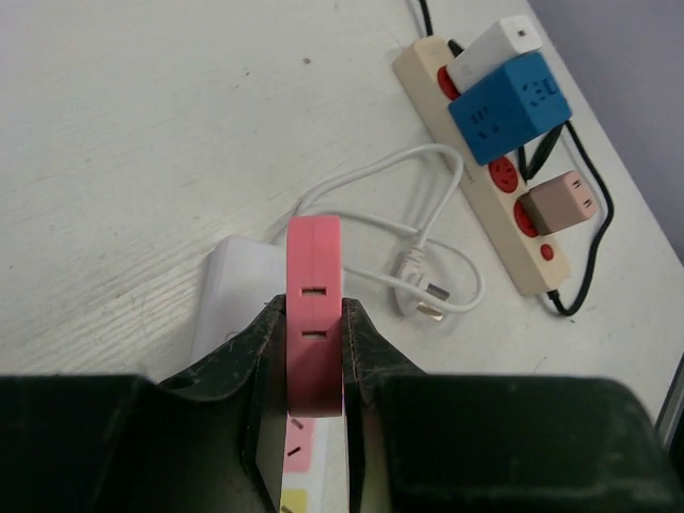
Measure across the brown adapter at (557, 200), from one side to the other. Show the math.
Physical size ≈ 4.1 cm
Opposite edges: (548, 181), (570, 226)
Size in the image = √((570 - 548)² + (226 - 181)²) = 50 px
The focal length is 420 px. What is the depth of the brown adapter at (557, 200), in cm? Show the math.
Depth = focal length × physical size / size in the image = 420 × 4.1 / 50 = 34.4 cm
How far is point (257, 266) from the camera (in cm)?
23.4
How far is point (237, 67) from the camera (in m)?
0.297
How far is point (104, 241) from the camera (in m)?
0.227
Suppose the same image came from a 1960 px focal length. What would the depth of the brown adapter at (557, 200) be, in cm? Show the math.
Depth = focal length × physical size / size in the image = 1960 × 4.1 / 50 = 160.7 cm
